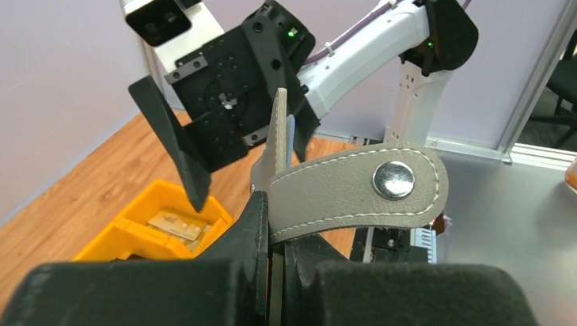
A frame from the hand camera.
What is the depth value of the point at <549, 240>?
0.676m
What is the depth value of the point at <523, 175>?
0.823m
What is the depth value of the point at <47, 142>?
0.772m
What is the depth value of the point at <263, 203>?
0.118m
